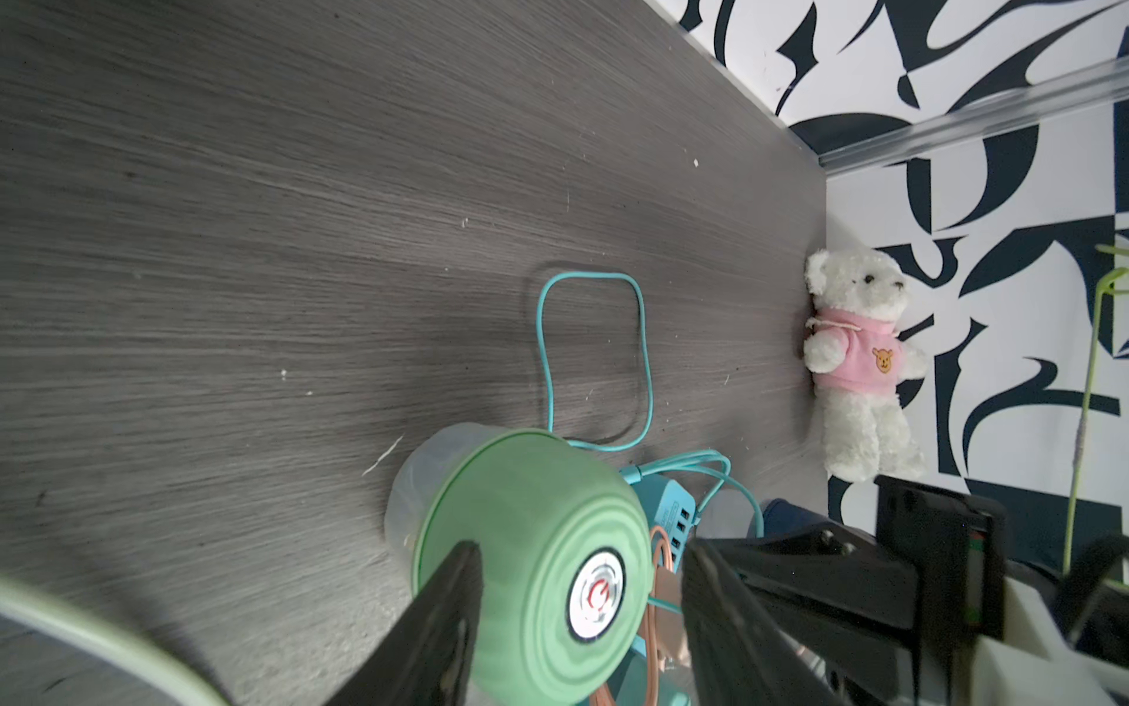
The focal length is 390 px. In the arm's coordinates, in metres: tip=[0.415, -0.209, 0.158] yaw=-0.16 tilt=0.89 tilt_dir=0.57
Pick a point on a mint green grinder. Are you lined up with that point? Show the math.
Mint green grinder: at (503, 489)
Spot straight below the gripper: (490, 517)
Error right in the picture ≈ 0.006 m
Error up in the picture ≈ 0.006 m
Picture right, in the arm's axes = (cos(yaw), sin(yaw)) = (cos(-0.16), sin(-0.16)) = (0.987, -0.159)
Picture up, in the arm's axes = (-sin(yaw), cos(yaw)) = (0.159, 0.987)
Move = error right × picture right + error up × picture up = 0.006 × (0.987, -0.159) + 0.006 × (0.159, 0.987) = (0.007, 0.005) m
Target = tip + move = (0.415, -0.209) + (0.007, 0.005) = (0.422, -0.204) m
Length of the move = √(0.007² + 0.005²) = 0.009 m
Lined up (within 0.02 m)? 0.009 < 0.02, so yes
